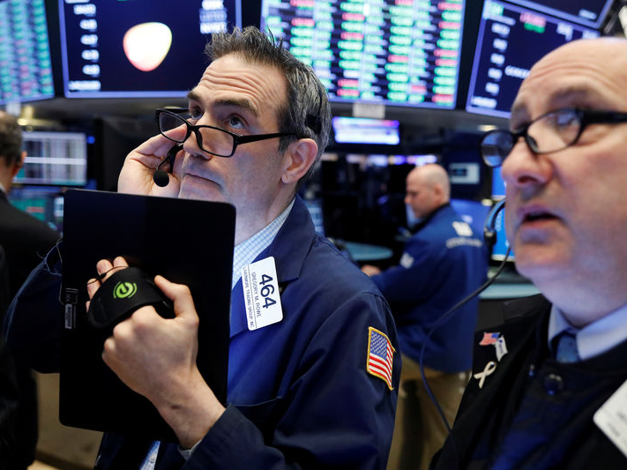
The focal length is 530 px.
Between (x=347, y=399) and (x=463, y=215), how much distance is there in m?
3.06

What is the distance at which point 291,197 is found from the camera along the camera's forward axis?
133 cm

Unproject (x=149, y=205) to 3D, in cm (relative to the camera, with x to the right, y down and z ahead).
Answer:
(-28, -5, 90)

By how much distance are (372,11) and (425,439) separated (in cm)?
232

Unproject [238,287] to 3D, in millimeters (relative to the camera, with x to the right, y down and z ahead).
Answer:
(-163, 115, 1155)

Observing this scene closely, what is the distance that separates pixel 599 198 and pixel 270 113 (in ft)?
2.55

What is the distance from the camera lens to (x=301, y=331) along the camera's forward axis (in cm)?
105

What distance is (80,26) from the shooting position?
7.74 ft

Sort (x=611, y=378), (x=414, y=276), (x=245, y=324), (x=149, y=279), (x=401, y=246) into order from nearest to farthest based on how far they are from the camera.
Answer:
(x=611, y=378), (x=149, y=279), (x=245, y=324), (x=414, y=276), (x=401, y=246)

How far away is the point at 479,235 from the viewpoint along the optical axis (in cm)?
316

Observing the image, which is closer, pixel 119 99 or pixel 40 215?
pixel 119 99

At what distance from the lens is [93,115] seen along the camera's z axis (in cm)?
317

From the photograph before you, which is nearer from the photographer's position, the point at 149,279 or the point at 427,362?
the point at 149,279

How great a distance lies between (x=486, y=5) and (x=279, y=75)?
166cm

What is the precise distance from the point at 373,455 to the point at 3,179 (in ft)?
6.97

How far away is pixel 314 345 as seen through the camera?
3.28 feet

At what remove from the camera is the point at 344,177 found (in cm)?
360

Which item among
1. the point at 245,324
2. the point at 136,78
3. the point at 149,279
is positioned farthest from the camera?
the point at 136,78

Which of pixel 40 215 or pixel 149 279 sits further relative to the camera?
pixel 40 215

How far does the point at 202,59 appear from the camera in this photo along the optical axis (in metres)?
2.25

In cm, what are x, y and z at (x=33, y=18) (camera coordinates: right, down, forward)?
(-131, -102, 251)

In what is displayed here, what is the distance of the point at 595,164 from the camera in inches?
24.6

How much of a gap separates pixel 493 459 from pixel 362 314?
0.37 m
